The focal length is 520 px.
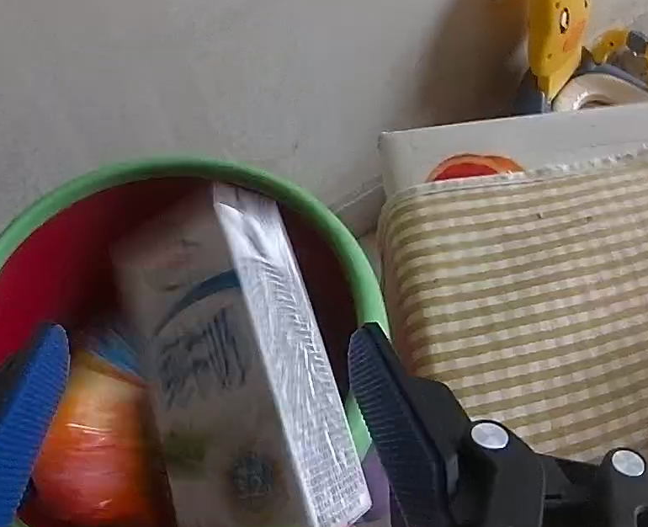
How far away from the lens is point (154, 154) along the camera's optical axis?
0.502 metres

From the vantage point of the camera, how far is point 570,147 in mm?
310

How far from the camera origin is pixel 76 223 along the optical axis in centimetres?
30.7

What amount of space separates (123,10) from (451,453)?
1.377ft

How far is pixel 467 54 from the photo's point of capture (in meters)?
0.672

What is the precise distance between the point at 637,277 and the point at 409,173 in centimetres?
15.5

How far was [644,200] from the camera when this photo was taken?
28.2 centimetres

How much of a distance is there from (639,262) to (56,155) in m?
0.482

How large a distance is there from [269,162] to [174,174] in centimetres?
31.3

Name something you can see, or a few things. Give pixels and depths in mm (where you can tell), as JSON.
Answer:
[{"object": "table", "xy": [569, 259], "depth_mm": 270}, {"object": "carton", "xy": [249, 377]}, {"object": "yellow duck-shaped toy", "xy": [565, 7], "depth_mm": 580}]

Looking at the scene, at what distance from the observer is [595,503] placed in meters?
0.071

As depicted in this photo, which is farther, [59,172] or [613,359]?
[59,172]

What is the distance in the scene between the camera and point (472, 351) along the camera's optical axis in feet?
0.824

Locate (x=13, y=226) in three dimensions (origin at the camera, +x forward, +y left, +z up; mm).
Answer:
(276, 188, 19)

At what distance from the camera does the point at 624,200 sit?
0.933ft

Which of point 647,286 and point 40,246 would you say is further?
point 40,246

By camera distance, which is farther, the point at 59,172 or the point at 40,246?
the point at 59,172

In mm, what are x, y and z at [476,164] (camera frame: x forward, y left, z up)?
(311, -97, 58)
